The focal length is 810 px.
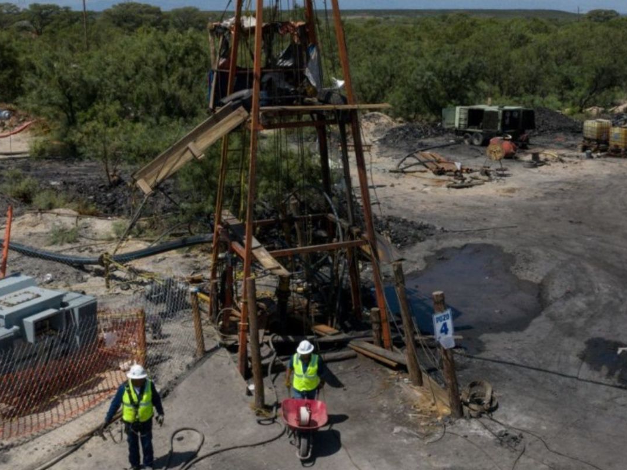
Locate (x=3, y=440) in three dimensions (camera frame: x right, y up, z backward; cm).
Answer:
(-448, -298, -1179)

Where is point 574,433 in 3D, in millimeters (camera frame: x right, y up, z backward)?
(3876, -2955, -12054)

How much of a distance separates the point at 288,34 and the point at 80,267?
8.66 m

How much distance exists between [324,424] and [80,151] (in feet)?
93.9

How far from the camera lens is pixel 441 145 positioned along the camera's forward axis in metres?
39.9

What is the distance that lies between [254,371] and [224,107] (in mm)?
4489

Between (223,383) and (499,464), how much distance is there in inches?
187

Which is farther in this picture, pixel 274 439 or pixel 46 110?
pixel 46 110

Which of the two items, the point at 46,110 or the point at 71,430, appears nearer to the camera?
the point at 71,430

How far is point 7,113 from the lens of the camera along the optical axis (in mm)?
20360

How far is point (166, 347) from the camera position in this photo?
14806 millimetres

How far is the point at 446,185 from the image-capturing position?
1265 inches

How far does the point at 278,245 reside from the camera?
2119 centimetres

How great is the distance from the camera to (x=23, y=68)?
4973cm

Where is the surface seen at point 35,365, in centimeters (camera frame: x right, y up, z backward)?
(-443, -209, -1300)

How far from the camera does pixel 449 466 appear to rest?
35.6 ft

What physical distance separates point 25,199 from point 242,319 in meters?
16.8

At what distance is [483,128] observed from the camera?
39793mm

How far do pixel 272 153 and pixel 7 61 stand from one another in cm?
3287

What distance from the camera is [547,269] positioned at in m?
20.9

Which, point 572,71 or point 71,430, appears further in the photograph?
point 572,71

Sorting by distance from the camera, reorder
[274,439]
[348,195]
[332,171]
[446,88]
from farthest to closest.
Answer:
[446,88], [332,171], [348,195], [274,439]

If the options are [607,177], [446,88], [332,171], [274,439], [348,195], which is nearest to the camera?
[274,439]
